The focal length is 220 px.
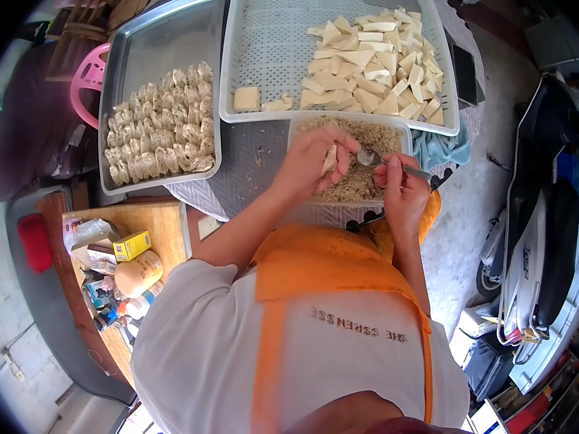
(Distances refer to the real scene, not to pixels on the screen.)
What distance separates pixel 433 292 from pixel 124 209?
1696mm

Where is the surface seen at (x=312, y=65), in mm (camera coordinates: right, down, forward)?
(40, -281, 339)

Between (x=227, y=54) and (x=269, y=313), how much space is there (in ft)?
1.37

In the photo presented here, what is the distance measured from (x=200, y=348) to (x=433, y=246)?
132.9 cm

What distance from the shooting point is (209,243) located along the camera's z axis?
0.33m

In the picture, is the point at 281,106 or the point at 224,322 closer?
the point at 224,322

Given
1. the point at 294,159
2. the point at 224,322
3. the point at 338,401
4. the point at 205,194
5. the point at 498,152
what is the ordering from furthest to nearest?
the point at 498,152, the point at 205,194, the point at 294,159, the point at 224,322, the point at 338,401

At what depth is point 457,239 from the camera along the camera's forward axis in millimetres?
1086

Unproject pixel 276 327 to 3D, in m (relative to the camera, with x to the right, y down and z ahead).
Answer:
(-0.011, 0.093, 0.172)

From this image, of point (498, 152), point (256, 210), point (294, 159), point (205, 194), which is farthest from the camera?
point (498, 152)

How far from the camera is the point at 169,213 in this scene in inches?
23.28

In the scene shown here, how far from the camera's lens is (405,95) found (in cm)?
33.9

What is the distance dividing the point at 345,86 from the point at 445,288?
144.3cm

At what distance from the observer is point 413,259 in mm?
315

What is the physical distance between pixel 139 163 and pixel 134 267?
29.2 centimetres

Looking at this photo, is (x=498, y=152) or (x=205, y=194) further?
(x=498, y=152)

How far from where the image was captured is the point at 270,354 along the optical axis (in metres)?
0.15

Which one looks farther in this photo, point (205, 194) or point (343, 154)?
point (205, 194)

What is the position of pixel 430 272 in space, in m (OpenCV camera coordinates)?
(0.874, 0.337, 1.152)

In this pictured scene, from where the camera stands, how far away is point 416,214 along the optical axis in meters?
0.28

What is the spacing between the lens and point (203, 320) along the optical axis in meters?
0.16

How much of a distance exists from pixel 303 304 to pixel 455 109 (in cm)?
45.7

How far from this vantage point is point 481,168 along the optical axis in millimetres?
979
